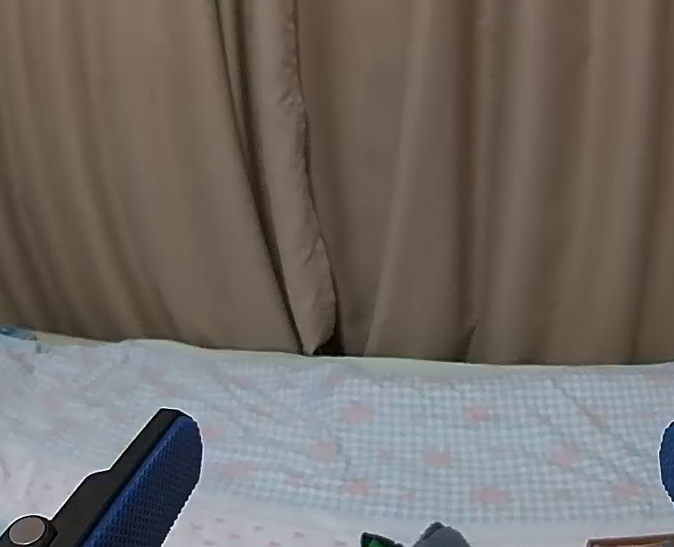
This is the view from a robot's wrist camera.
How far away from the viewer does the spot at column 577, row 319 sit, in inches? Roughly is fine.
40 in
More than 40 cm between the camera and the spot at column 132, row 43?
yes
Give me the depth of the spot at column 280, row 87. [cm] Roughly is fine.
92 cm
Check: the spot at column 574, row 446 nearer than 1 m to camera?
yes
